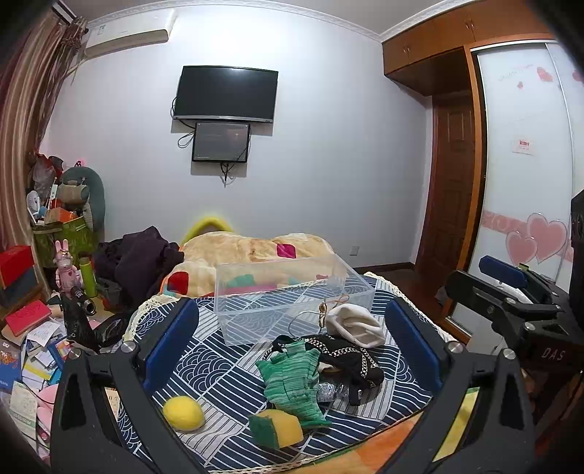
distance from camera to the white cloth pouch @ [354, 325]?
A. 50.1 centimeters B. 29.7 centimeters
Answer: B
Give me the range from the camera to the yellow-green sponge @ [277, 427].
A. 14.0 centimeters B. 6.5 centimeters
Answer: A
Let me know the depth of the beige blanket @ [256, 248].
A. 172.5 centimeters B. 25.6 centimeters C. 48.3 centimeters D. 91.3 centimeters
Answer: D
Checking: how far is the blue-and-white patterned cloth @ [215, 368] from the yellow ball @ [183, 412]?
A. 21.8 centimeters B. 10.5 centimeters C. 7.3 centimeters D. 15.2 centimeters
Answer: B
